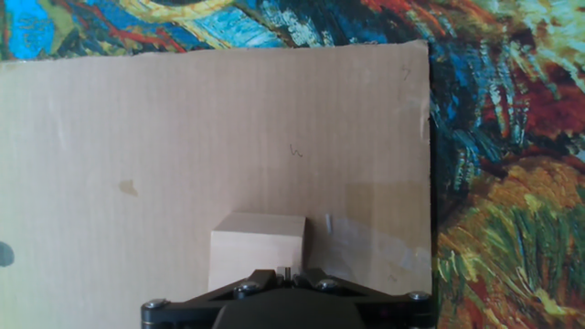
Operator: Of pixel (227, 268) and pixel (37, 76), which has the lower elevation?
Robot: Pixel (37, 76) is lower.
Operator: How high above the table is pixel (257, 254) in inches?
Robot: It's 2.6 in up.
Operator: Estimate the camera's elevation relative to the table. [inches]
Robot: The camera is at 12.9 in.
